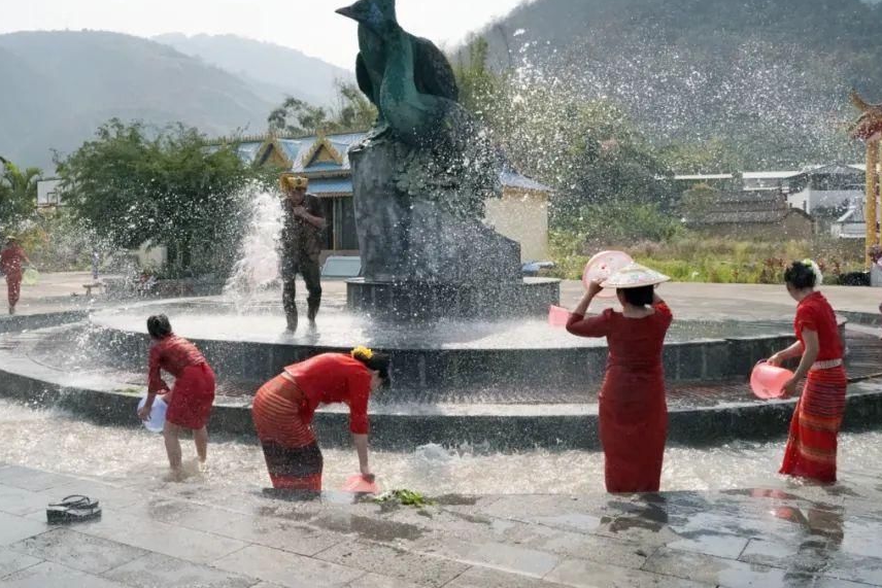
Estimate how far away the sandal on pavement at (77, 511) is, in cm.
384.6
